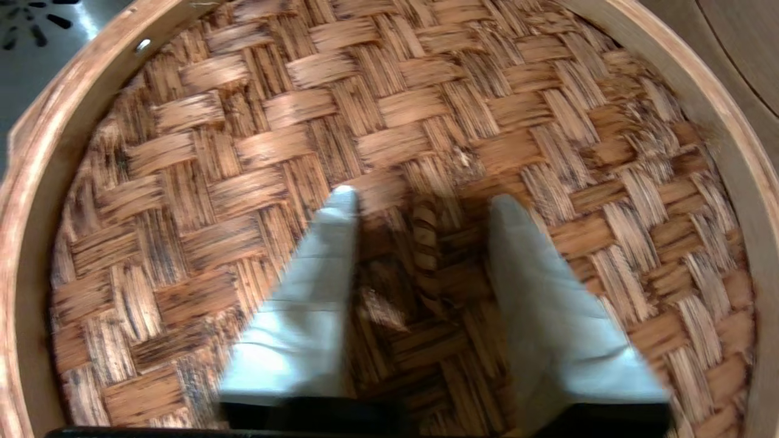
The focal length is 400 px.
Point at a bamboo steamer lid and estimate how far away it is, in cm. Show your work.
Pixel: (458, 101)
Opposite edges: (62, 216), (735, 218)
Size in pixels = √((735 − 62)² + (218 − 216)²) = 673 px
Physical size ≈ 25.1 cm
Depth = focal length × physical size ÷ size in pixels = 400 × 25.1 ÷ 673 = 14.9 cm
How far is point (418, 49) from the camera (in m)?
0.154
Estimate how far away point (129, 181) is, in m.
0.135
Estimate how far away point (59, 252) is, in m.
0.131
